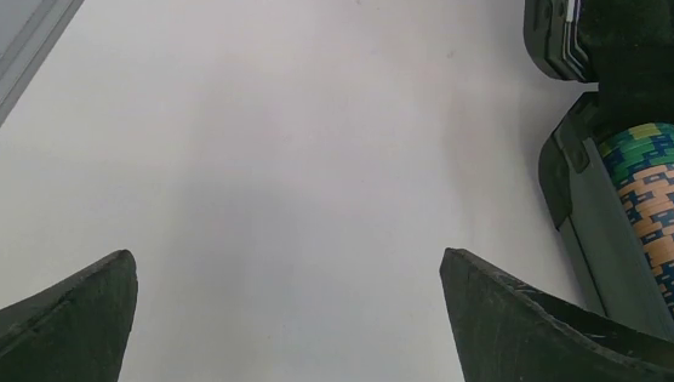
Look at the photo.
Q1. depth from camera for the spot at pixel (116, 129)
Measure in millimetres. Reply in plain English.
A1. The camera sees the spot at pixel (116, 129) at a depth of 278 mm.

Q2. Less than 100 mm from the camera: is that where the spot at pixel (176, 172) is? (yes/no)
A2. no

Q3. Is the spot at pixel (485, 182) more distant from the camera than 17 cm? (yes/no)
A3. yes

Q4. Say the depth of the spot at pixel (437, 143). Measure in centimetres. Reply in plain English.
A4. The distance from the camera to the spot at pixel (437, 143) is 28.7 cm.

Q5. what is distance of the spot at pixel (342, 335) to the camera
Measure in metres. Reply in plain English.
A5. The spot at pixel (342, 335) has a depth from the camera of 0.227 m.

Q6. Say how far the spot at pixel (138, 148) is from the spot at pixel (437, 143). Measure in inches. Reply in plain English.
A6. distance from the spot at pixel (138, 148) to the spot at pixel (437, 143) is roughly 6.3 in

